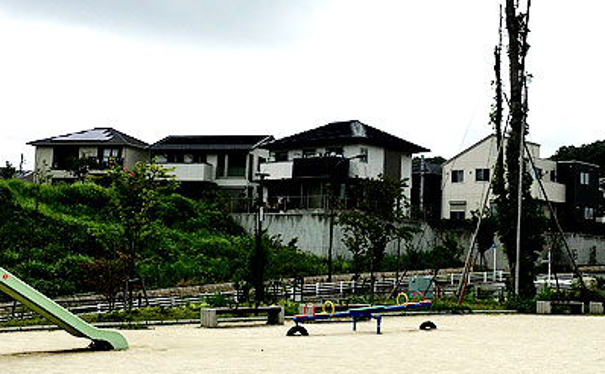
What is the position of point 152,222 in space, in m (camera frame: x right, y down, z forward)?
(-4.68, 1.12, 24.75)

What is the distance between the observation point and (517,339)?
1637 centimetres

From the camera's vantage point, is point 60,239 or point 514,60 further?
point 60,239

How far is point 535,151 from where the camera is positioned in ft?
179

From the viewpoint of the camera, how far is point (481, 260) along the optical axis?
4836 cm

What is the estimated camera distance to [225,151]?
5605cm

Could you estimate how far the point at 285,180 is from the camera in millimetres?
51499

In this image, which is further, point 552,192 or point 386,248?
point 552,192

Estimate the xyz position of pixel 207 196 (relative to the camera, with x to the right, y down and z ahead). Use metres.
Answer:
(-6.09, 0.64, 50.62)

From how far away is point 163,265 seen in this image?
36707mm

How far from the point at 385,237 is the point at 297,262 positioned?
6.01m

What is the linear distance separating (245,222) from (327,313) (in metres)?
28.6

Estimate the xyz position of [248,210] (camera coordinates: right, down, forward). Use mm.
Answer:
(-3229, 1426, 47257)

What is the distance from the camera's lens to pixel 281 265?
38.9m

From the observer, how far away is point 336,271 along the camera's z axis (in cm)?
4037

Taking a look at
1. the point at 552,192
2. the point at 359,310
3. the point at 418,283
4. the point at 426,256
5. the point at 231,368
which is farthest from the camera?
the point at 552,192

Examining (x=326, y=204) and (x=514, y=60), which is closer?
(x=514, y=60)

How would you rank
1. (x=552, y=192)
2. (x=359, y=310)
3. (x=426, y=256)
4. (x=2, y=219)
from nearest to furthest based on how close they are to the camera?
1. (x=359, y=310)
2. (x=2, y=219)
3. (x=426, y=256)
4. (x=552, y=192)

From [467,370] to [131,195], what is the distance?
14.8 m

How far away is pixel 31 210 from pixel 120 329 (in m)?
20.5

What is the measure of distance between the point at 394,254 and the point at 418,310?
2034 cm

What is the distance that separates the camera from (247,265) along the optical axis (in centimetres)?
3655

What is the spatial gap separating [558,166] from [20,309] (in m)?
42.1
